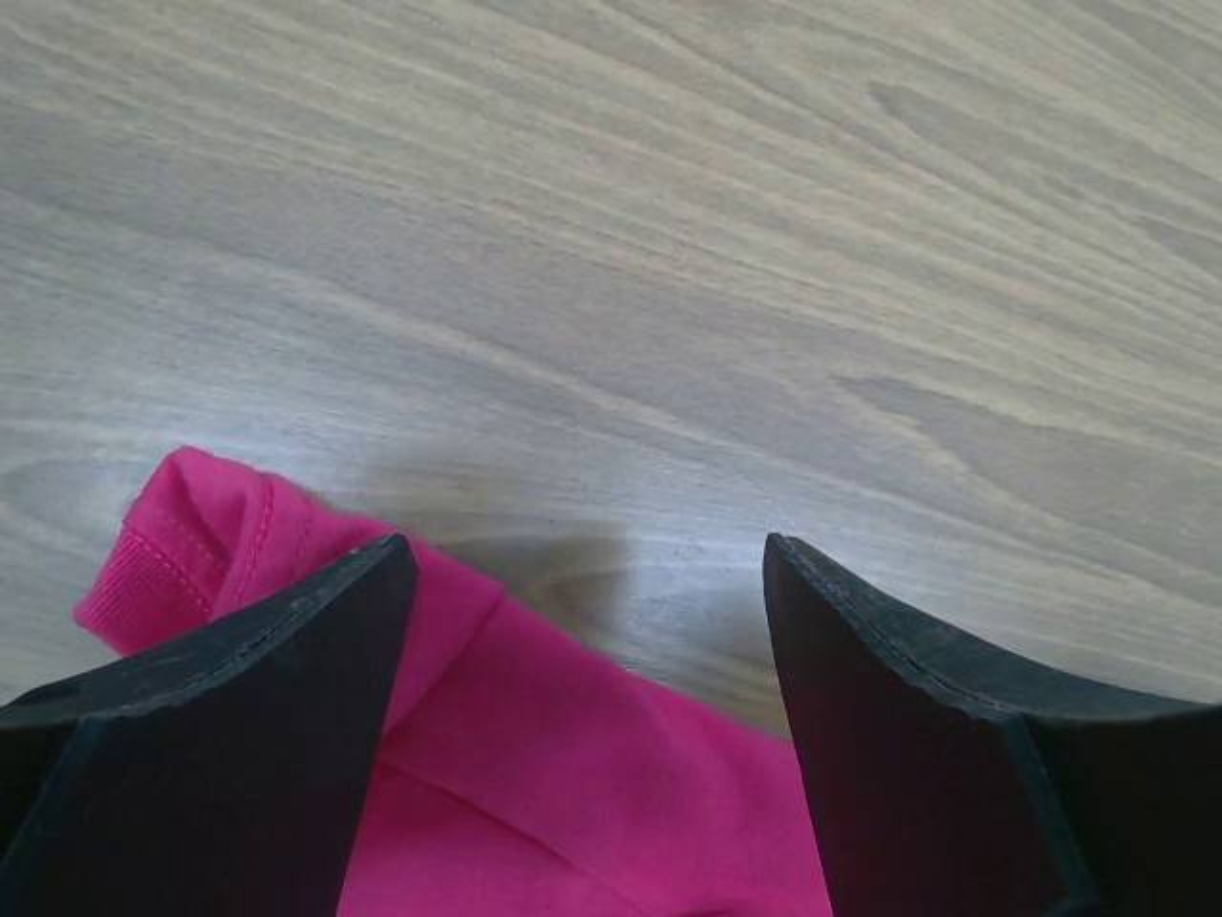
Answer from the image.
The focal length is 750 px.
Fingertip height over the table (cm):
3.9
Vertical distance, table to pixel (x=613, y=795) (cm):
2.6
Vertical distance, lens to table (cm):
18.4
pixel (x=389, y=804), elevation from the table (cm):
2.2
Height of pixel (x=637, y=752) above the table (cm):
2.5
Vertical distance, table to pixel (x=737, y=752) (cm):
1.9
